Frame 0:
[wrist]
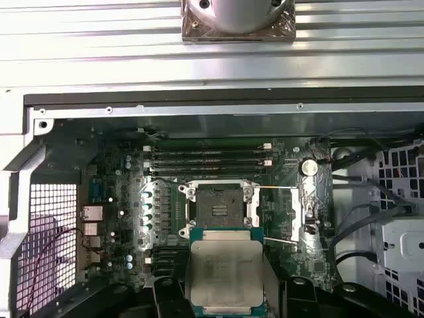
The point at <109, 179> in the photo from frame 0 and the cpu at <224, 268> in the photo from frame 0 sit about 23 centimeters from each other.
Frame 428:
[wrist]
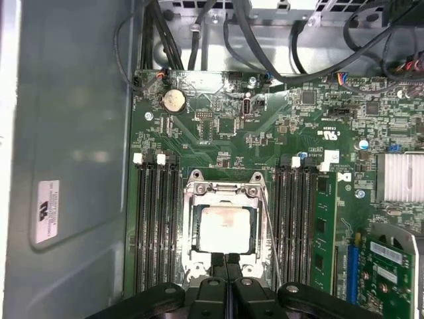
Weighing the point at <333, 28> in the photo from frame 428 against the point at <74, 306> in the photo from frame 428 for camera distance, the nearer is the point at <74, 306> in the photo from frame 428.
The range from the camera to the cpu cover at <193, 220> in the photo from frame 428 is 24 centimeters.
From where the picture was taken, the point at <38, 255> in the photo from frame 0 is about 23 centimeters away.
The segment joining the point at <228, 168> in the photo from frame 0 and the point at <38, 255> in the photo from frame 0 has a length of 22 centimeters.
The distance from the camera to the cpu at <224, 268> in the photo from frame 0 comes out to 16 centimeters.
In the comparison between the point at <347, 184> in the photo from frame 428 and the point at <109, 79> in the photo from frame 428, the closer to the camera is the point at <109, 79> in the photo from frame 428.
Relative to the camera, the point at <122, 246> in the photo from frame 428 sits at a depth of 24 centimeters.
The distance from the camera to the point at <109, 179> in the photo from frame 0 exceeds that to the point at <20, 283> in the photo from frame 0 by 12 centimeters.
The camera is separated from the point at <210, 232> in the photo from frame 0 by 16 centimeters.
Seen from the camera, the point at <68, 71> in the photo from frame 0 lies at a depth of 37 centimeters.
